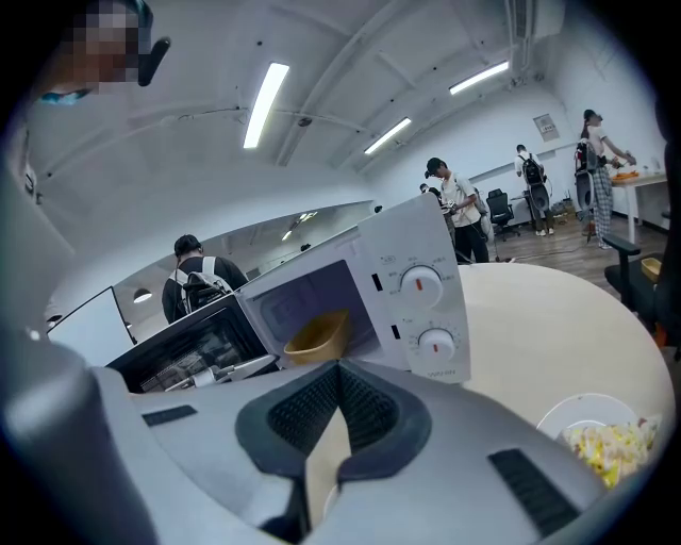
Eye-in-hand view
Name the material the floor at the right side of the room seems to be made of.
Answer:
Wood or wood-look planks
From the spot at pixel (276, 145), how far is the container seen at (317, 334) in metres? Digits only.
Answer:
3.59
what is distance of the spot at pixel (321, 136) to the camera
[metres] Digits only.
Answer:
2.64
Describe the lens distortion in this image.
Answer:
Strong fisheye distortion with dark corners
The container seen at (317, 334) — depth in metres? Digits only.
Answer:
0.35
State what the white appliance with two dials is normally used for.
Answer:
Heating food
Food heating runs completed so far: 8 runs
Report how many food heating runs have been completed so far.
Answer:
8 runs
distance from the spot at pixel (287, 209) to the spot at pixel (217, 195) in metres? Digits only.
Answer:
1.35
